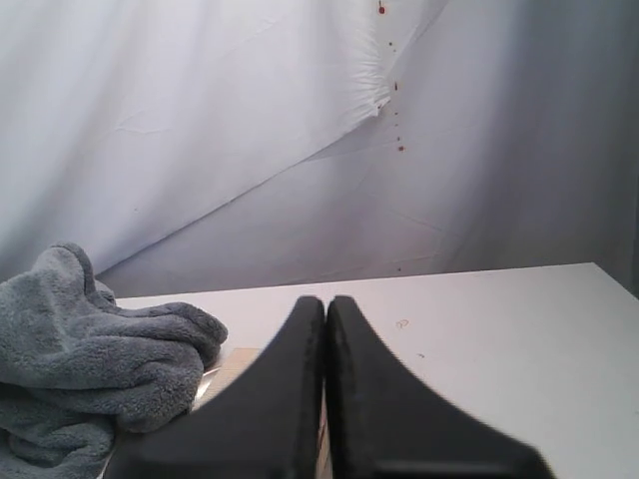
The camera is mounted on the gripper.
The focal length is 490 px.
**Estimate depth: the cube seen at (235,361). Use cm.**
40.3 centimetres

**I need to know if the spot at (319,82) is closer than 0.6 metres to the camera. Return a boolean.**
False

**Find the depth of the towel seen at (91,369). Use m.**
0.416 metres

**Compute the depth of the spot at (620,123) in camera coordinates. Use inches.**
33.7 inches

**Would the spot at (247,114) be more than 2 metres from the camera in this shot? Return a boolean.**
False

